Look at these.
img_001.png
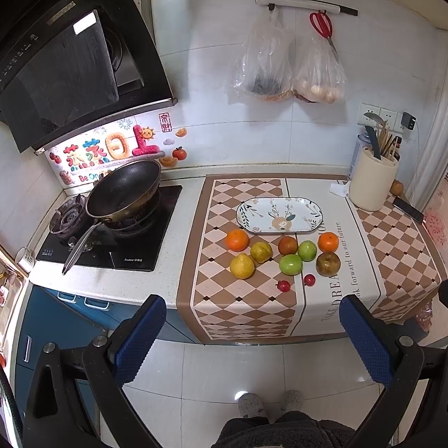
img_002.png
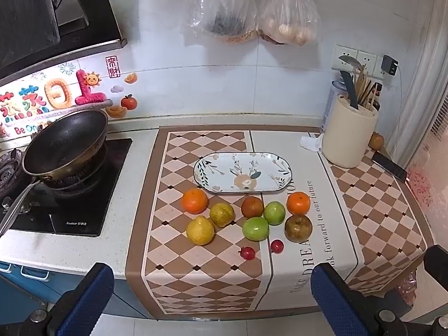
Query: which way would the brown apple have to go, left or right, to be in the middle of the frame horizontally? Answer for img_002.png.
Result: left
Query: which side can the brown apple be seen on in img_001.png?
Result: right
